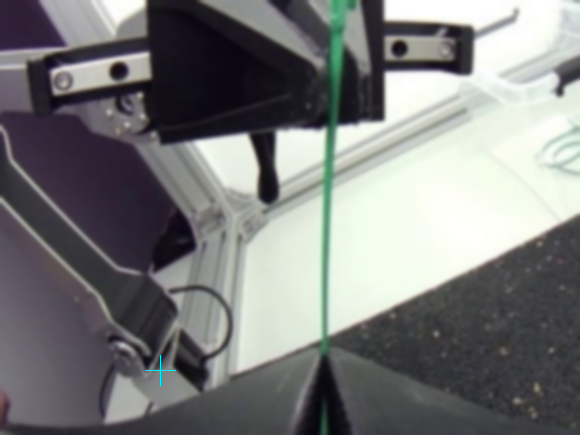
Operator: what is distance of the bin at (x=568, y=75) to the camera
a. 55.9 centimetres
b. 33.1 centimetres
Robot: b. 33.1 centimetres
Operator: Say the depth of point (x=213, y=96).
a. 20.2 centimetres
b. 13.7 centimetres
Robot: b. 13.7 centimetres
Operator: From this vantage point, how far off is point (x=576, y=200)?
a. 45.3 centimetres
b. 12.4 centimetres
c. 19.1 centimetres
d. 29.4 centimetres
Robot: a. 45.3 centimetres
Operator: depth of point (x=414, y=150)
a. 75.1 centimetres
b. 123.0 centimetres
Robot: a. 75.1 centimetres
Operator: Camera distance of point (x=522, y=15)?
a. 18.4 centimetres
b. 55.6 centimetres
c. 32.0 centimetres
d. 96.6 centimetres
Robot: b. 55.6 centimetres
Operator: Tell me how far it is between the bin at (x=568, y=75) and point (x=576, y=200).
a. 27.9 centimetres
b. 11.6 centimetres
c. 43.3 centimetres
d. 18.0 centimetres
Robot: d. 18.0 centimetres
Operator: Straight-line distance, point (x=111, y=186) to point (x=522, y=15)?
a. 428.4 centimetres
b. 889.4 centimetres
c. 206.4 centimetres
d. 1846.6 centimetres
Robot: c. 206.4 centimetres
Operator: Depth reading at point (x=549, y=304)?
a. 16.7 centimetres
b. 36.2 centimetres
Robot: b. 36.2 centimetres
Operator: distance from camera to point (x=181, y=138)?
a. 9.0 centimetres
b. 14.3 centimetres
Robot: b. 14.3 centimetres
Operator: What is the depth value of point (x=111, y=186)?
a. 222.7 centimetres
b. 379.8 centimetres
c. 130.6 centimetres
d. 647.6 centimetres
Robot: a. 222.7 centimetres
